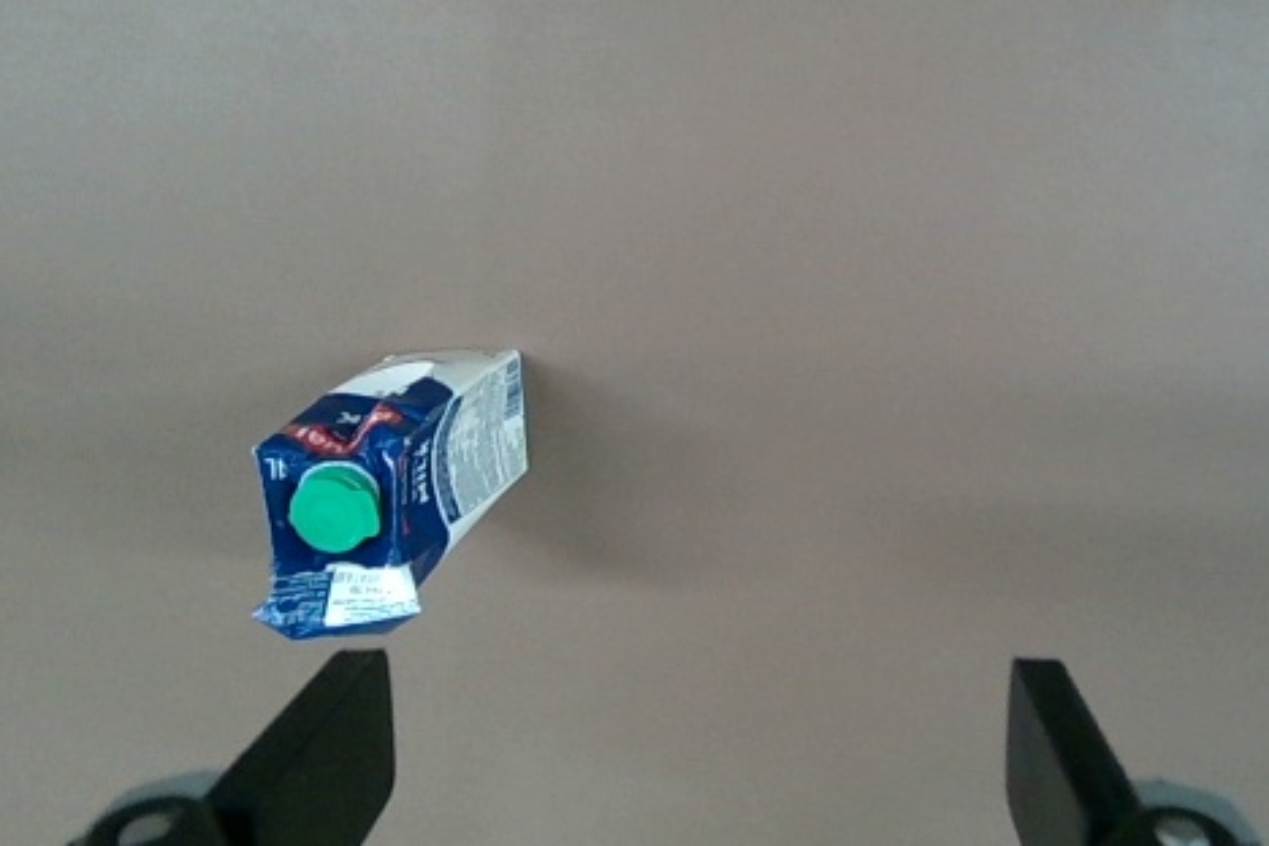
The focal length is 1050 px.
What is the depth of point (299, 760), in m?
0.12
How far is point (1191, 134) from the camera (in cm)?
57.5
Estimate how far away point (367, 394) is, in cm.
45.6
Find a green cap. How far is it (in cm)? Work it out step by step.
Location: (334, 502)
Edges: (334, 462), (334, 551)
Size in the image = 551 - 462 = 89 px
Real size ≈ 3.4 cm
Distance from the camera = focal length × real size / size in the image = 1050 × 3.4 / 89 = 40.1 cm
